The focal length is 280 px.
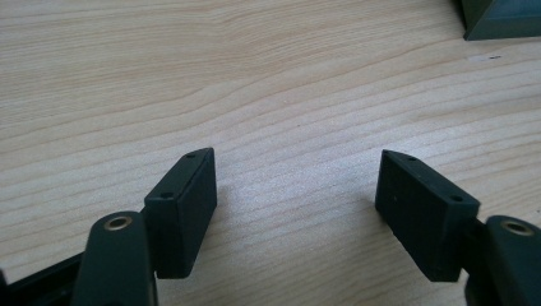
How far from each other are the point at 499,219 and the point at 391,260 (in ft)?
0.15

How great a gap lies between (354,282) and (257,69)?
0.11m

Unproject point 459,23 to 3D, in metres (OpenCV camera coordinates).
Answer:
(0.113, -0.077, 0.164)

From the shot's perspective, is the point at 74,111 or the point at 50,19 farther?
the point at 50,19

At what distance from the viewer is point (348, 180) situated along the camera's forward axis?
115 millimetres

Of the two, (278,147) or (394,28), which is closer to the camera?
(278,147)

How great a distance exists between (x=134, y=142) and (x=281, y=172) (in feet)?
0.22

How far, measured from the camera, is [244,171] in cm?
11.7

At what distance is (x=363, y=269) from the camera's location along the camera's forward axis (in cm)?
9.9

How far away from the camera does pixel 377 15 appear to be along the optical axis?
0.17 metres

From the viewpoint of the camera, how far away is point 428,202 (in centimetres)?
6.9

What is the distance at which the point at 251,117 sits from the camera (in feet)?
0.43

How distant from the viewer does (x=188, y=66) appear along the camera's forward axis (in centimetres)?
14.6

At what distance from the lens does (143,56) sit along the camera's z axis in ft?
0.49

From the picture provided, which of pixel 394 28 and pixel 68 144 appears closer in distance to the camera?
pixel 68 144

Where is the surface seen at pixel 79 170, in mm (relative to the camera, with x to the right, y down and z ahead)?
(-81, 7, 117)

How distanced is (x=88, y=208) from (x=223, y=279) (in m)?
0.06

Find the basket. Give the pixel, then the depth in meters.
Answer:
(500, 19), 0.147 meters
